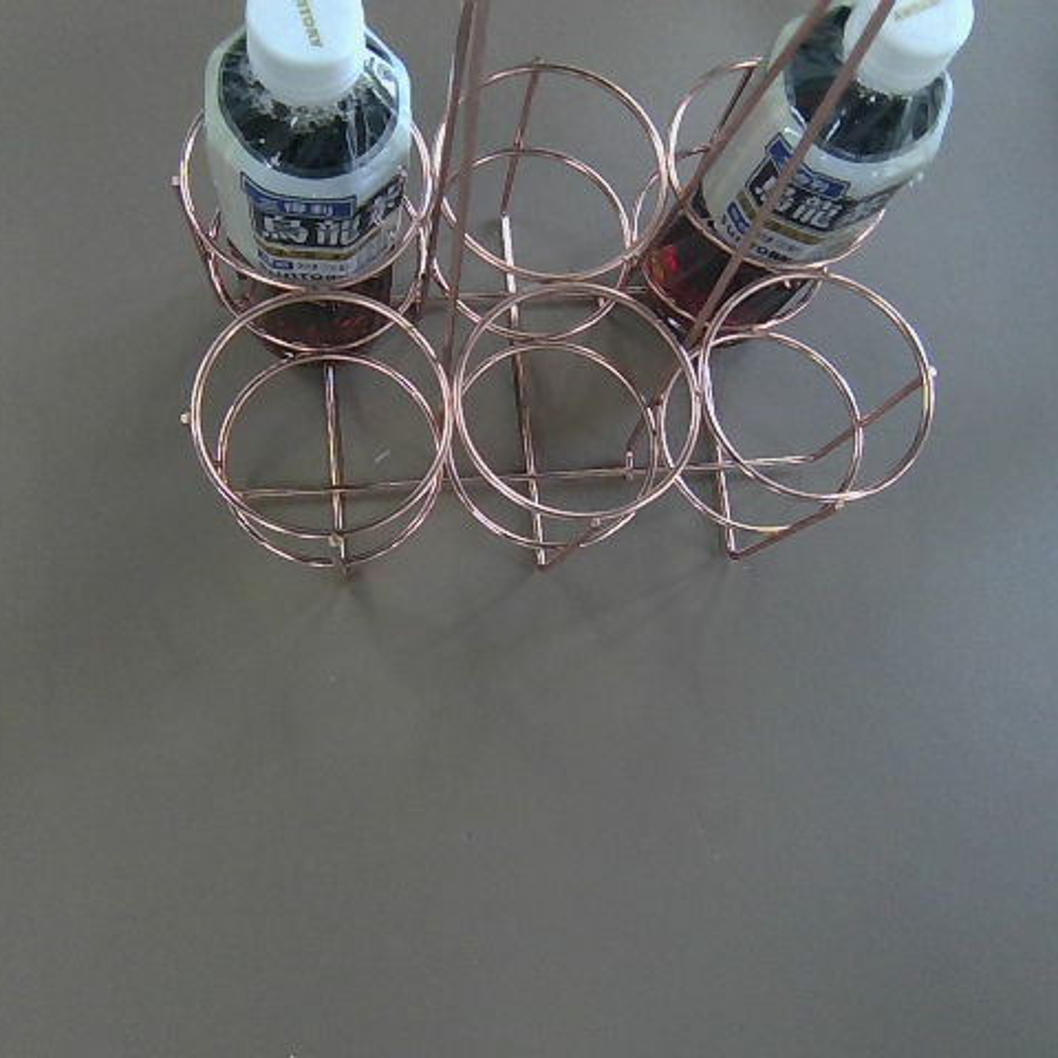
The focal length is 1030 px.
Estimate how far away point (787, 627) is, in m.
0.46
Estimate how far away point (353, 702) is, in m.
0.43
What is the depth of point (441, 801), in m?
0.43
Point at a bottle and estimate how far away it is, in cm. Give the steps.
Location: (307, 120)
Endpoints: (208, 150), (408, 150)
Size in pixels = 408 - 208 = 200 px
Actual size ≈ 5.7 cm
Depth = focal length · actual size / size in pixels = 1030 · 5.7 / 200 = 29.4 cm
